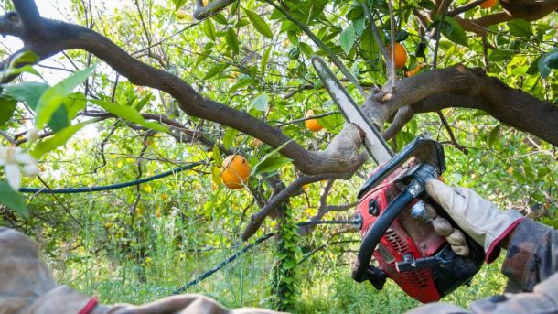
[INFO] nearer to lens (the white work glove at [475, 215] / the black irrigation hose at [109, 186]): The white work glove
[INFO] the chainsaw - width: 0.21m
